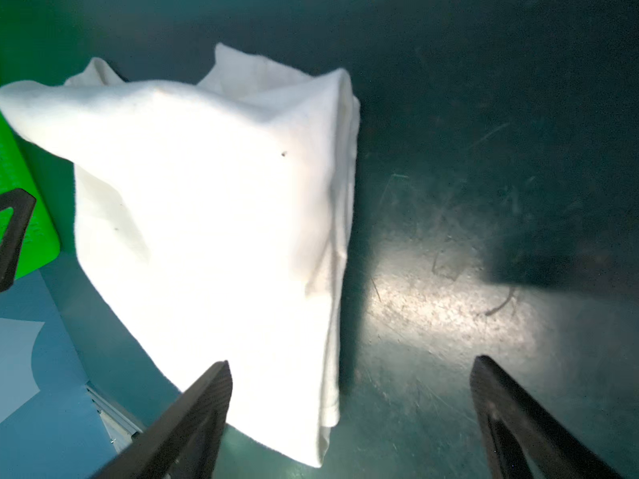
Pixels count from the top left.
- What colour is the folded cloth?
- White.
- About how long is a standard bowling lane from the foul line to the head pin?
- It is about 18.3 metres, or 60 feet, long.
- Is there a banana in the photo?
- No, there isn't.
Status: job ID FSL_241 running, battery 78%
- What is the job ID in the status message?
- FSL_241
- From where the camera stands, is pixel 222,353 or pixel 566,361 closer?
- Pixel 566,361.
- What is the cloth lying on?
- The cloth is lying on a dark, scuffed flat surface.
